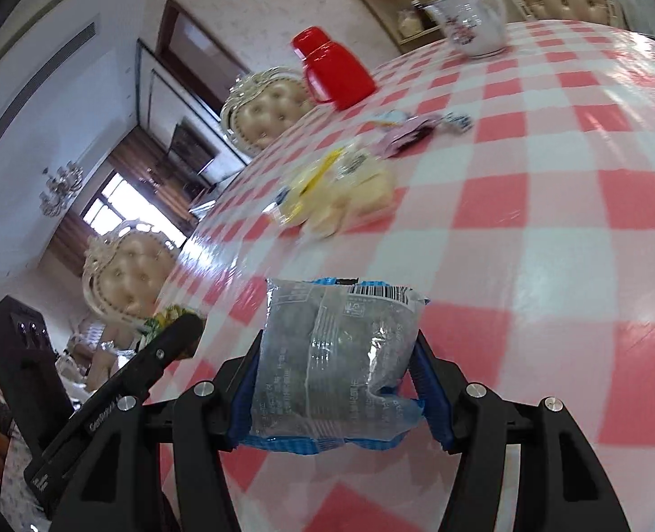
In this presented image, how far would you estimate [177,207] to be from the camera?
4.685 metres

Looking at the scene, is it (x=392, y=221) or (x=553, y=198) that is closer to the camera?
(x=553, y=198)

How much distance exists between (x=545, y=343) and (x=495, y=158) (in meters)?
0.160

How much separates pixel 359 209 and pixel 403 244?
0.067m

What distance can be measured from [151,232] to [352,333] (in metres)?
1.400

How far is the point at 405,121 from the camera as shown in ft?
0.891

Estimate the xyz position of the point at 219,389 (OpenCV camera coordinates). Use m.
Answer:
(-0.034, 0.038, 0.075)

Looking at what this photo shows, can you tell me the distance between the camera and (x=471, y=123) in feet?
0.786

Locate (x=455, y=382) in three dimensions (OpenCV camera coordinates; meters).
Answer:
(0.041, 0.037, 0.076)

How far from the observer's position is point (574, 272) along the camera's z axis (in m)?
0.099

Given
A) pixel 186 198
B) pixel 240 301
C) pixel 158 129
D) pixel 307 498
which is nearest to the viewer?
pixel 307 498

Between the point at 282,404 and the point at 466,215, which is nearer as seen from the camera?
the point at 282,404

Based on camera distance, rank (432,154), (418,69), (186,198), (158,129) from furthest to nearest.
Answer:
(186,198) → (158,129) → (418,69) → (432,154)

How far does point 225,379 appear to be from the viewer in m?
0.081

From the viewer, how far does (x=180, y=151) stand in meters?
3.592

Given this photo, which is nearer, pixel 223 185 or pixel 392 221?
pixel 392 221

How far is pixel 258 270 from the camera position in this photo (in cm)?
31.7

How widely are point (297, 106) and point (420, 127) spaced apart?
47.91 inches

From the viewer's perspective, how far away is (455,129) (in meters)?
0.246

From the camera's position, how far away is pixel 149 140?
13.519 ft

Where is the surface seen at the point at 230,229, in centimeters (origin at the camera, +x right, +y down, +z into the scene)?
(-19.0, -7.1, 51.8)

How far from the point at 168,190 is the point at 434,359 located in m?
5.645

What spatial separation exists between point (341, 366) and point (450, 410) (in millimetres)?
38
